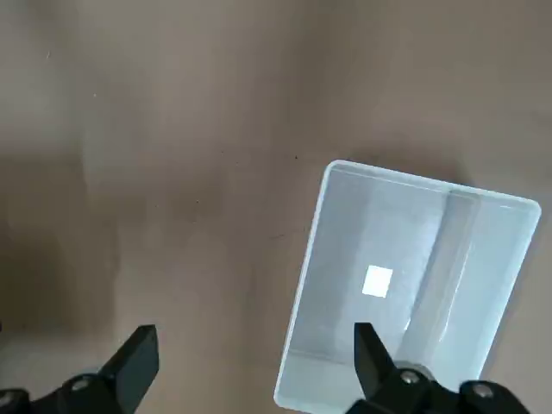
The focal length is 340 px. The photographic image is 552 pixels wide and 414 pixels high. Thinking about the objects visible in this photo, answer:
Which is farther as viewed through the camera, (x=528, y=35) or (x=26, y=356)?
(x=26, y=356)

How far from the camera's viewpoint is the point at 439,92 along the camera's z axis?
434 millimetres

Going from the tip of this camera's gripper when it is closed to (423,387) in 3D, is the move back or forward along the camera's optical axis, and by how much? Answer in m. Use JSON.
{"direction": "back", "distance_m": 0.064}

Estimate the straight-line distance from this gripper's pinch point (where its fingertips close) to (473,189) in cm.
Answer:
31.8

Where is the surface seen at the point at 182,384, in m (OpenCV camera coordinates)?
(-0.155, 0.287, 0.542)

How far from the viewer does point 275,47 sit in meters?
0.435

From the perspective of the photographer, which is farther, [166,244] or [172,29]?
[166,244]

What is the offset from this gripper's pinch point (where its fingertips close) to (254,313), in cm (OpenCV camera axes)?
(-2.7, 10.6, 35.5)

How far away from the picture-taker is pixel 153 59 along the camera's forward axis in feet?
1.463

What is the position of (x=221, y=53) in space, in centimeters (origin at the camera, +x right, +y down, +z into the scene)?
(-7.4, -20.5, 44.0)

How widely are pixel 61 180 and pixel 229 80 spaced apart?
287 millimetres

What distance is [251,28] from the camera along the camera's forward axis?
0.432 meters

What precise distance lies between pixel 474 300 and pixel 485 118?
240 mm

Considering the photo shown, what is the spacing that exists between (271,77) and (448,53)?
22.9cm

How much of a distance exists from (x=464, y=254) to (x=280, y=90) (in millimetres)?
344

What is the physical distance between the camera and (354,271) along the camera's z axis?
19.23 inches

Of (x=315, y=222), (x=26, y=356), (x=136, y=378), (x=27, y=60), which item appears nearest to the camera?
(x=136, y=378)

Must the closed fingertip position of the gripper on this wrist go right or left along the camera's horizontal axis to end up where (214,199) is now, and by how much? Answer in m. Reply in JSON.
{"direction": "left", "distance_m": 0.081}

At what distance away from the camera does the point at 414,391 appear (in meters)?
0.090

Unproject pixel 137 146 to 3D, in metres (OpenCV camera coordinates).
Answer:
(-0.197, -0.088, 0.470)

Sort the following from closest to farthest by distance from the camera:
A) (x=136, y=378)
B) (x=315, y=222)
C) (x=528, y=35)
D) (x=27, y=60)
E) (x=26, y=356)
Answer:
(x=136, y=378), (x=315, y=222), (x=528, y=35), (x=27, y=60), (x=26, y=356)

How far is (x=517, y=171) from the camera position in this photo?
0.448 metres

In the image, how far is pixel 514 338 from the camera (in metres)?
0.495

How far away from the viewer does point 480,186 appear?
0.455 m

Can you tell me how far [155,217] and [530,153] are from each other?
527 millimetres

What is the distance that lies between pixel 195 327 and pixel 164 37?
0.421 m

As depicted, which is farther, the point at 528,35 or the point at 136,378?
the point at 528,35
